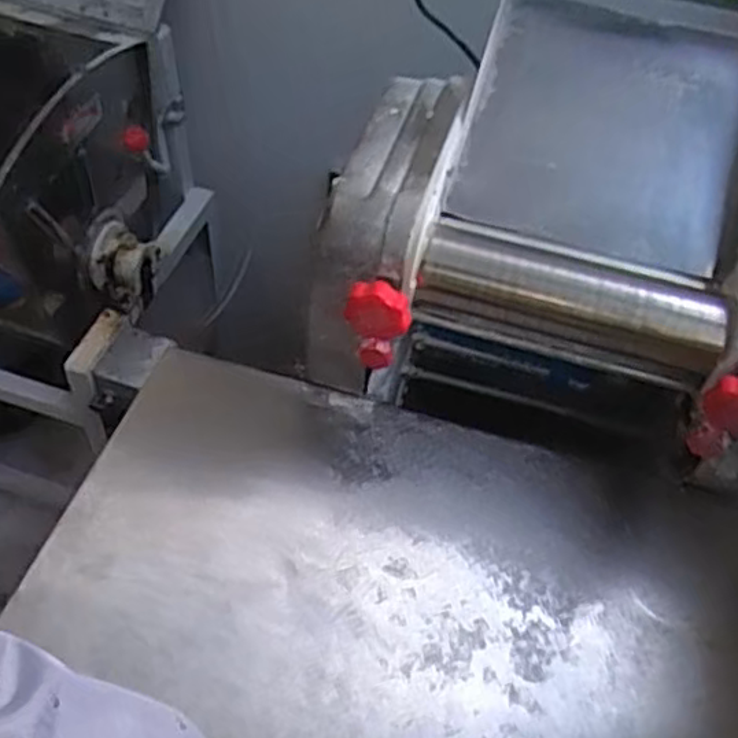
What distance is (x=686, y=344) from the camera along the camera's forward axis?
550 millimetres

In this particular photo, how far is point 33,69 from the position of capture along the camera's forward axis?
3.535 ft

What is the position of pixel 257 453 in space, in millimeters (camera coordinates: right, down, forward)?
(-91, 69, 643)

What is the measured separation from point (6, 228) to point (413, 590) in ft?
2.139

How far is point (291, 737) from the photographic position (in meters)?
0.505

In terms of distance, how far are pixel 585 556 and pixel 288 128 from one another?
884mm

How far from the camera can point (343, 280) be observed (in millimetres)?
580

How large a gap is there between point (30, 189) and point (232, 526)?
0.510 metres

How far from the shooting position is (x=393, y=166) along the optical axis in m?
0.588

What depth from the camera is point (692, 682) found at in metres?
0.544

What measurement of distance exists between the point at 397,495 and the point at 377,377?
101mm

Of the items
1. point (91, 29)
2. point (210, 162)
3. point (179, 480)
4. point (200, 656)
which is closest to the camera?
point (200, 656)

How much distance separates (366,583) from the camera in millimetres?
573

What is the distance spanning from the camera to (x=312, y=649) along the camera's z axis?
53.8cm

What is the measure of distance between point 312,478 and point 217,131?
800 millimetres

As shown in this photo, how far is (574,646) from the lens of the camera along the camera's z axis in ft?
1.823

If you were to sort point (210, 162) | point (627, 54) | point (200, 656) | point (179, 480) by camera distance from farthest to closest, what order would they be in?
point (210, 162)
point (627, 54)
point (179, 480)
point (200, 656)

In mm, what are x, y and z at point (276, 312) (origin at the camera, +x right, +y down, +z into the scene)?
(-169, -103, 1453)

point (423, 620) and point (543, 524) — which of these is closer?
point (423, 620)

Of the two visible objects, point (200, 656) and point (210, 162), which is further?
point (210, 162)

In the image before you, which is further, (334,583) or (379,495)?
(379,495)

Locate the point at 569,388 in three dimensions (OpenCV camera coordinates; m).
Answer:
(0.192, 0.019, 0.754)

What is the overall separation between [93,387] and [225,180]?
0.467 metres
